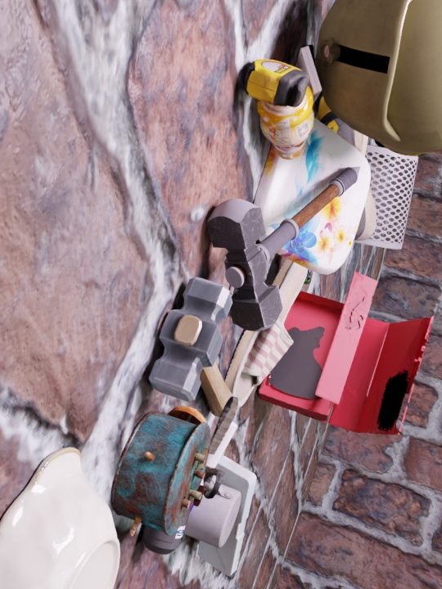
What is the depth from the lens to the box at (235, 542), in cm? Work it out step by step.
Opposite edges: (239, 464), (216, 568)
Actual size across the view ≈ 16.1 cm
Size in the image = √((239 - 216)² + (568 - 464)²) = 107 px
Focal length ≈ 750 px
Depth = focal length · actual size / size in the image = 750 · 16.1 / 107 = 112.9 cm
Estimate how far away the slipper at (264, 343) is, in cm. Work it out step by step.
Opposite edges: (306, 267), (234, 399)
Actual size across the view ≈ 22.3 cm
Size in the image = √((306 - 234)² + (399 - 267)²) = 150 px
Depth = focal length · actual size / size in the image = 750 · 22.3 / 150 = 111.5 cm
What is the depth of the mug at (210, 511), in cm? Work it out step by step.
Opposite edges: (225, 485), (202, 541)
Actual size across the view ≈ 8.3 cm
Size in the image = √((225 - 202)² + (541 - 485)²) = 61 px
Depth = focal length · actual size / size in the image = 750 · 8.3 / 61 = 102.0 cm
